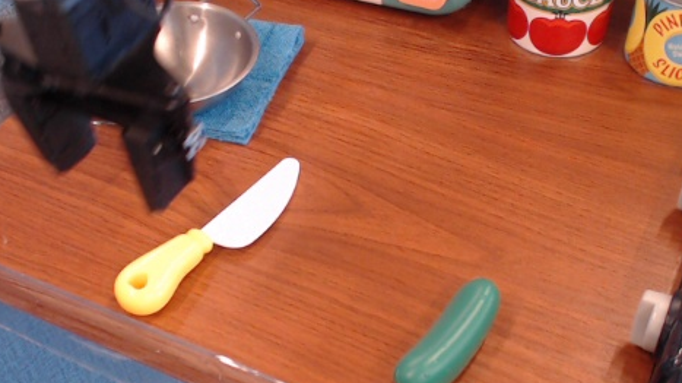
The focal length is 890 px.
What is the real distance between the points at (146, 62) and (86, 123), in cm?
7.5
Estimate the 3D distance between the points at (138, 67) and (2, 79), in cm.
6.8
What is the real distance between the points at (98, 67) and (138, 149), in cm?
3.5
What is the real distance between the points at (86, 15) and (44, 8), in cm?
1.5
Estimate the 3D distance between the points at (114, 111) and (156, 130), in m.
0.026
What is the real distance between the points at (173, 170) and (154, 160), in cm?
2.8
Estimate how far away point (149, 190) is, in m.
0.370
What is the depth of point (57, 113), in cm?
39.3
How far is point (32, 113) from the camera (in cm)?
37.8
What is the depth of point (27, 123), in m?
0.384
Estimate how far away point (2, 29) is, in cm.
37.1
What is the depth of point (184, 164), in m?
0.386
